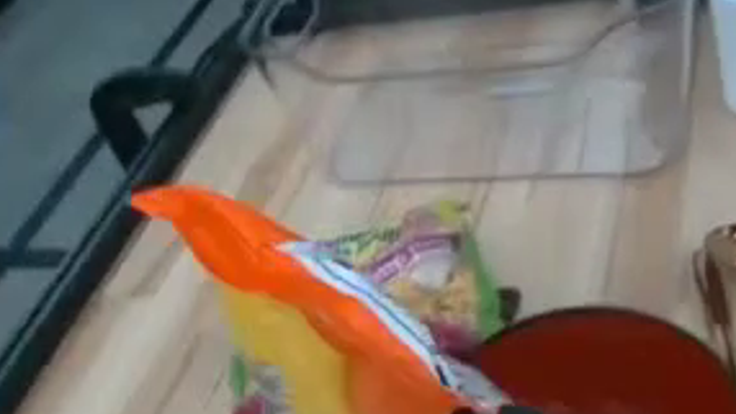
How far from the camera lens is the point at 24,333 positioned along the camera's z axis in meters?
0.52

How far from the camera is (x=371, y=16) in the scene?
27.89 inches

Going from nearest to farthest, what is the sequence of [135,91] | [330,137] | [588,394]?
[588,394] < [330,137] < [135,91]

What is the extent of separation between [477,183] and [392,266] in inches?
4.81

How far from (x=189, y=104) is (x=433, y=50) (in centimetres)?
19.1

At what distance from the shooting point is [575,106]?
17.52 inches

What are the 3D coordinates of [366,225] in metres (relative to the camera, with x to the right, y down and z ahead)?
(0.000, 0.012, 0.513)

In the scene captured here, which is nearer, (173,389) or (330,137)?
(173,389)

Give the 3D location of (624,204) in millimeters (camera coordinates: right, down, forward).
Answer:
(142, -1, 456)

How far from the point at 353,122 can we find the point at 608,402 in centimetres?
23.8

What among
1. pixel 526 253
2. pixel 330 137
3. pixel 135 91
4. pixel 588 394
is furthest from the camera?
pixel 135 91

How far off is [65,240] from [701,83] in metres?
2.06

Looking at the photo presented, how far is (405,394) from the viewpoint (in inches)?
4.34

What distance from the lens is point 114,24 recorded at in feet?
10.94

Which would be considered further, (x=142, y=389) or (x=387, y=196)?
(x=387, y=196)

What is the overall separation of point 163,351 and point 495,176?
0.726 feet

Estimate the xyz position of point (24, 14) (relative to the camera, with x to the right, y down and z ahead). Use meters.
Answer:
(-1.430, -0.794, 3.693)

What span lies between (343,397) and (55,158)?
2746 millimetres

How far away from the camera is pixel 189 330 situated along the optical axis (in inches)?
19.37

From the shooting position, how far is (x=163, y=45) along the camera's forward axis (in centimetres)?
305.7

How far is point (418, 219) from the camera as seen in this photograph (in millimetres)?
432

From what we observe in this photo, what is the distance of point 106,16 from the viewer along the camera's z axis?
340.4 cm

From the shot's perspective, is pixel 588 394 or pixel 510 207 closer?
pixel 588 394
